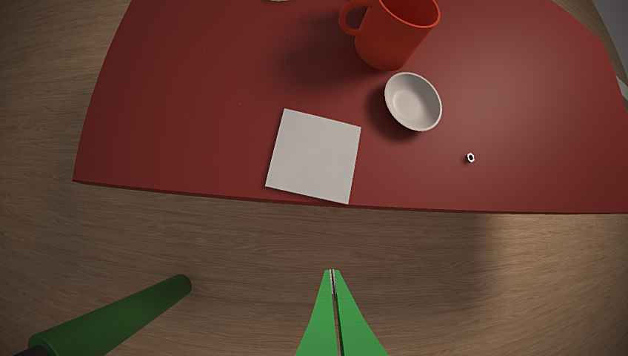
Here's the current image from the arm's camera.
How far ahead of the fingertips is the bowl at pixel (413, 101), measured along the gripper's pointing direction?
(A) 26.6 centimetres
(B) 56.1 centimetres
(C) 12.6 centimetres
(A)
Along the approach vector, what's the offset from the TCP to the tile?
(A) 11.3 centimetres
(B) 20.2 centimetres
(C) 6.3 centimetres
(B)
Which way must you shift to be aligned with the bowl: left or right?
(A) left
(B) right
(B)
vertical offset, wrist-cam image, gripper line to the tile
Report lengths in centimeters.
up: 0.8 centimetres
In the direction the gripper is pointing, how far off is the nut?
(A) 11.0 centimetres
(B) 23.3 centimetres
(B)
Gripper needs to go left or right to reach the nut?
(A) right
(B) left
(A)
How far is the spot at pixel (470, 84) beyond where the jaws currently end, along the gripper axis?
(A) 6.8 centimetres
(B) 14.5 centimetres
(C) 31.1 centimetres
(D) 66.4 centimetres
(C)
